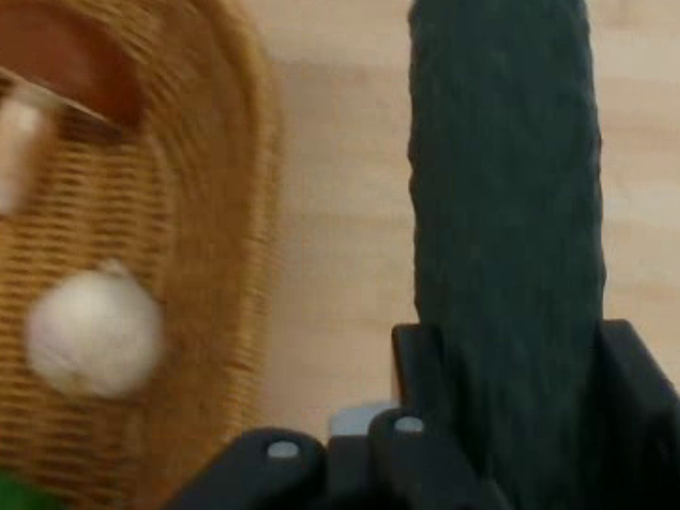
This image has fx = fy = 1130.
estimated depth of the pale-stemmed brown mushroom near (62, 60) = 0.413 metres
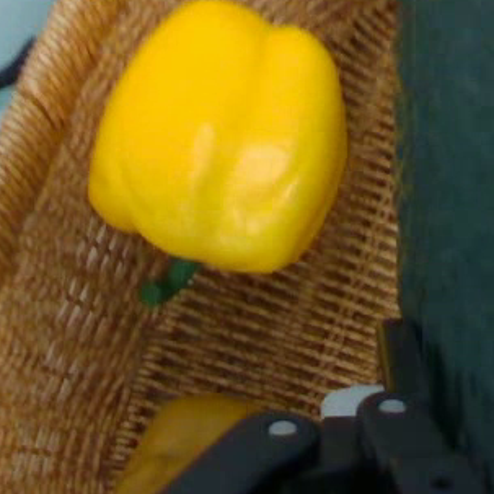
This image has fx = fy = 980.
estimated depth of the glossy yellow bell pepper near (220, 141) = 0.281 metres
